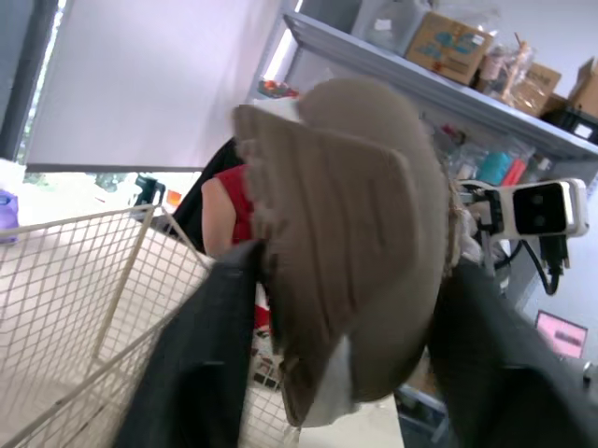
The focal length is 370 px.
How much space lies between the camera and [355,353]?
0.238 feet

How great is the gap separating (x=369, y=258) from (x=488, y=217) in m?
0.265

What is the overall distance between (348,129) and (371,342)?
42 mm

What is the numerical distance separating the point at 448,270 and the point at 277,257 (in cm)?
3.5

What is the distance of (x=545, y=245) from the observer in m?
0.281

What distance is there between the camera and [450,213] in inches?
2.81

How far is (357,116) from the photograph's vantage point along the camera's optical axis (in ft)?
0.243

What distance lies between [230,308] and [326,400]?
2.9cm

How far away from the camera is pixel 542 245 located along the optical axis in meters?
0.284

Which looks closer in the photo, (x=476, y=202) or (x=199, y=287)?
(x=199, y=287)

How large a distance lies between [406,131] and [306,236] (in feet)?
0.093

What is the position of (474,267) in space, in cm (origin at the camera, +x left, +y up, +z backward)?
(-3.5, -1.0, -7.5)

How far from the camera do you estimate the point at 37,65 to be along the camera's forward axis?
2.485 feet

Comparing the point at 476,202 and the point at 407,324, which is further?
the point at 476,202

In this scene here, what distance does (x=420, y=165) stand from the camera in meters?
0.067

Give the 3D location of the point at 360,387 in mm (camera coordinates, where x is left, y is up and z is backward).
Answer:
(-12, -35, -76)

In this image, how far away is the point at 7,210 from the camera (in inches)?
17.40

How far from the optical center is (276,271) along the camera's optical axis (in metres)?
0.079

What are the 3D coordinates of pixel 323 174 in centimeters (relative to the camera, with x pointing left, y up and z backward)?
(-0.4, 0.9, -7.2)
